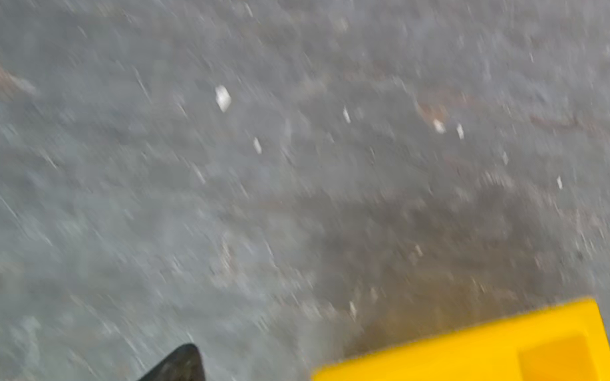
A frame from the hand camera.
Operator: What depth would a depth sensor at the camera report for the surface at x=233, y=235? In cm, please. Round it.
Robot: 26 cm
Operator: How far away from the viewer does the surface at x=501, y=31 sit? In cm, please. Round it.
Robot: 29 cm
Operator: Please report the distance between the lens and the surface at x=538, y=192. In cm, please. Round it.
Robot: 26 cm
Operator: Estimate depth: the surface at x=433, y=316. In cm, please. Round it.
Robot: 25 cm
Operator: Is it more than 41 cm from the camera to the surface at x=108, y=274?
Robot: no
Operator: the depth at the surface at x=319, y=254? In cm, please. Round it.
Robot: 26 cm
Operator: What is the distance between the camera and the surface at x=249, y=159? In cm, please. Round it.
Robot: 27 cm
